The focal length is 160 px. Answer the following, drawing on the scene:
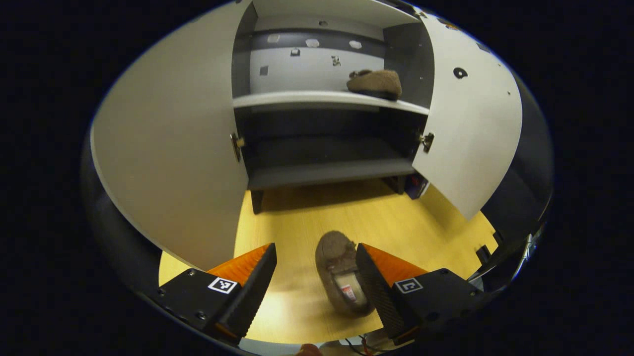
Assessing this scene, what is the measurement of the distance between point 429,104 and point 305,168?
393 millimetres

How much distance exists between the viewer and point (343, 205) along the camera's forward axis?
442 millimetres

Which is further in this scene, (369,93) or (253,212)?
(253,212)

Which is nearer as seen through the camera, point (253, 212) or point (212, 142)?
point (212, 142)

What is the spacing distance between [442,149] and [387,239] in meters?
0.288

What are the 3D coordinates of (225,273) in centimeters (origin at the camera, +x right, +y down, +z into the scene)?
(-6.1, 7.1, 7.3)

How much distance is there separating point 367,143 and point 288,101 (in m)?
0.369

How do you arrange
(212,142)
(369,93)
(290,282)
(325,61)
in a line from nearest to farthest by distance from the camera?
(212,142) < (290,282) < (369,93) < (325,61)

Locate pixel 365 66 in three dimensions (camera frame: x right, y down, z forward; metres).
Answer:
(0.170, -0.451, 0.412)

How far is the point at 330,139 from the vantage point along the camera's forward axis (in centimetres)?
55.5

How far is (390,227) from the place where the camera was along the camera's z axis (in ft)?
1.210

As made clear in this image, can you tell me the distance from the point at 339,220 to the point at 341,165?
16.4cm

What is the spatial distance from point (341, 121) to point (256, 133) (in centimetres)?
33.5

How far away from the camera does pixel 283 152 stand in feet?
1.537

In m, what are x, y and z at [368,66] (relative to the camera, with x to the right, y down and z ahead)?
(0.184, -0.454, 0.412)

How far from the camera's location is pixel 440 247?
0.298 m

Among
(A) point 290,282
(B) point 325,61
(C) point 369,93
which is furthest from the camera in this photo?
(B) point 325,61

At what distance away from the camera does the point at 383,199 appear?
1.535ft

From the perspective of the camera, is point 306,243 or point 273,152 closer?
point 306,243

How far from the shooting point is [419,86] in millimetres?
302

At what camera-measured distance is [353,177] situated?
376mm

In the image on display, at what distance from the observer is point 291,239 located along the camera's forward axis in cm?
34.7

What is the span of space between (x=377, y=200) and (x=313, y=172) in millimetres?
230
